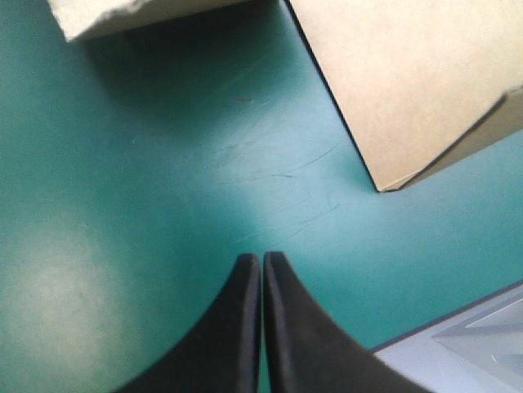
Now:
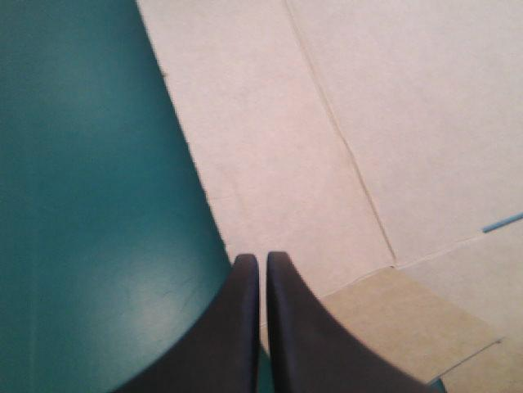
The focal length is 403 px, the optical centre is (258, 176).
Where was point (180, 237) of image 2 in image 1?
out of view
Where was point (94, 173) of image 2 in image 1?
out of view
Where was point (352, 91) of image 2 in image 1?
out of view
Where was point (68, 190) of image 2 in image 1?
out of view
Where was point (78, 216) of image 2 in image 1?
out of view
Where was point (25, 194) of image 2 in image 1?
out of view
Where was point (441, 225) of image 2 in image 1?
out of view
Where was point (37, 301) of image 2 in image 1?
out of view
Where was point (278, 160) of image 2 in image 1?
out of view
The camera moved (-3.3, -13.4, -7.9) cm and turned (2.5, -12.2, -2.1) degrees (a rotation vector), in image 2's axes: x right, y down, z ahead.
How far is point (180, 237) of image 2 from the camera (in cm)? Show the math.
Same point in image 1: out of view, so can't triangulate
Depth: about 28.8 cm
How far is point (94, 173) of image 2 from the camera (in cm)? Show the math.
Same point in image 1: out of view, so can't triangulate
Depth: about 30.1 cm
